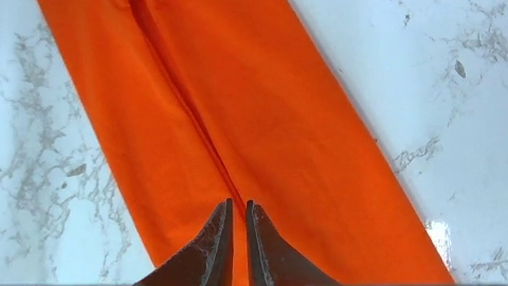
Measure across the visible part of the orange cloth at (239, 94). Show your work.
Physical size ≈ 21.5 cm
Opposite edges: (108, 161), (319, 54)
Apparent size = sqrt((319 - 108)^2 + (161 - 54)^2) = 237 px
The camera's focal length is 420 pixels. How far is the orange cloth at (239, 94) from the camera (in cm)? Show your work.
Distance from the camera = focal length * physical size / apparent size = 420 * 21.5 / 237 = 38.1 cm
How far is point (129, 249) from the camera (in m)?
0.390
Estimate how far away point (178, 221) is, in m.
0.368
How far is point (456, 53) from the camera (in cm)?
30.7
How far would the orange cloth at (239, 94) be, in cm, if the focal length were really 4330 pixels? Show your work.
Distance from the camera = focal length * physical size / apparent size = 4330 * 21.5 / 237 = 392.8 cm
